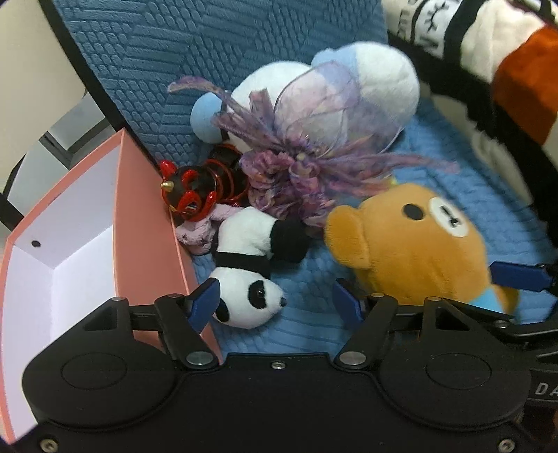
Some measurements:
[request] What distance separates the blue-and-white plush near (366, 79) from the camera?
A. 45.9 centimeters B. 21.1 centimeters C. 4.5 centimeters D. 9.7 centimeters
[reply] B.
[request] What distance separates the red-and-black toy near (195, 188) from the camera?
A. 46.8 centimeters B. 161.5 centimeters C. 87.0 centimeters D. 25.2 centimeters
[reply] D.
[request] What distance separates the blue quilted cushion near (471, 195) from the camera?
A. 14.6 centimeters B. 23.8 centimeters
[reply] B.
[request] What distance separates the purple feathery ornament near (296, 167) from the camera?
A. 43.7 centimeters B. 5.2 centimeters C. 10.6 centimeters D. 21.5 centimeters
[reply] D.
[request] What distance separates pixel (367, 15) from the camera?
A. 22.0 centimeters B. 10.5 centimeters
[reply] A.
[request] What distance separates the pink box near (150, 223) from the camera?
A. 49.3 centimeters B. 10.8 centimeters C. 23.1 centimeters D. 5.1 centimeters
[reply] C.
